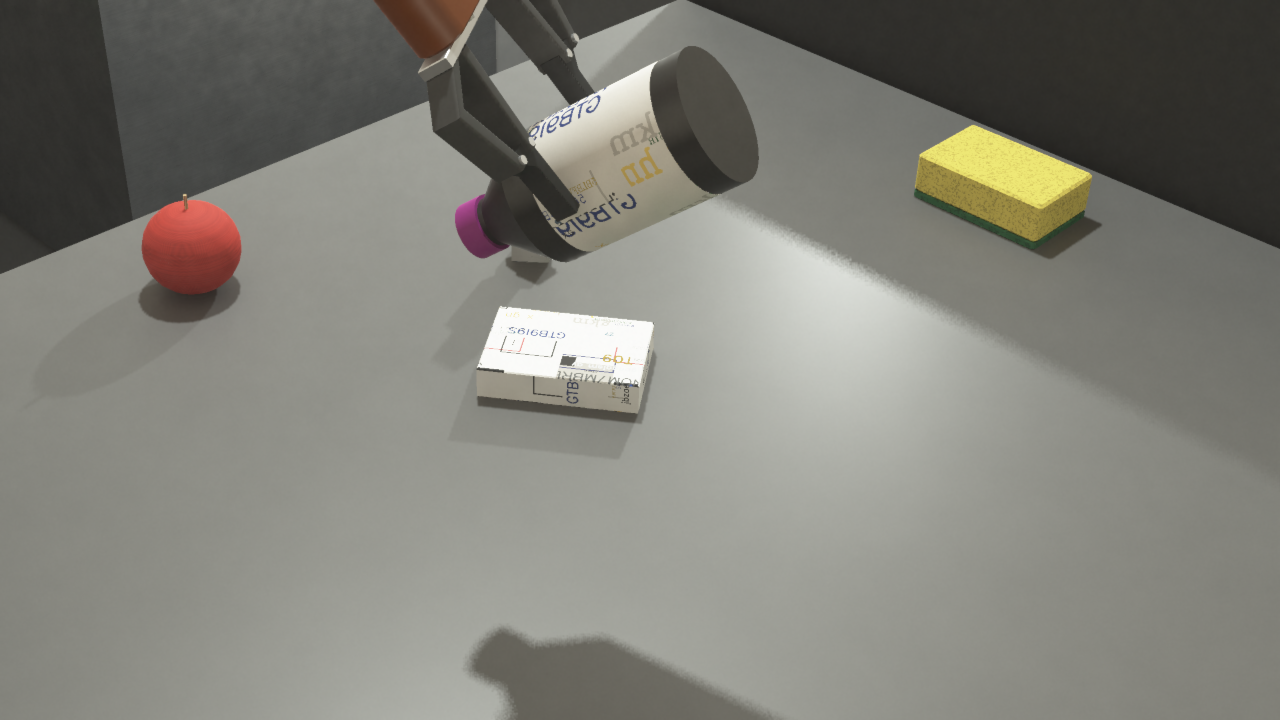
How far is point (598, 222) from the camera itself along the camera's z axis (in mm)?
831

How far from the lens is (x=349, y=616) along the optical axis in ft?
3.051

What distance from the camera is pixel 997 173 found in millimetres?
1272

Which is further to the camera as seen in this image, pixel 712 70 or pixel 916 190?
pixel 916 190

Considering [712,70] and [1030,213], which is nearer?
[712,70]

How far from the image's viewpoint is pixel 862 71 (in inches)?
59.09

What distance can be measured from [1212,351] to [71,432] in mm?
731

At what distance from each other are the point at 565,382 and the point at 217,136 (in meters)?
1.461

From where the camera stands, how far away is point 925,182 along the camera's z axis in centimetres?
129.9

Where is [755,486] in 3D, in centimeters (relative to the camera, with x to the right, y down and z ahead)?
(6.8, 7.5, 102.9)

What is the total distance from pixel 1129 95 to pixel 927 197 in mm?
176

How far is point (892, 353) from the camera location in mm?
1145

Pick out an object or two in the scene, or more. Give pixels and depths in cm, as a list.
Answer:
- bottle (624,161): 80.7 cm
- sponge (1002,186): 125.6 cm

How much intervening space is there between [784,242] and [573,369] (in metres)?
0.242

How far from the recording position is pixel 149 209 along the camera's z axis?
2.366 m

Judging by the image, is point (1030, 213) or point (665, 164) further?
point (1030, 213)

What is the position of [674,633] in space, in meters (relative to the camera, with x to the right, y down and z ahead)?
(0.018, 0.145, 0.927)

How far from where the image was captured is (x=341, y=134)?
2563 millimetres
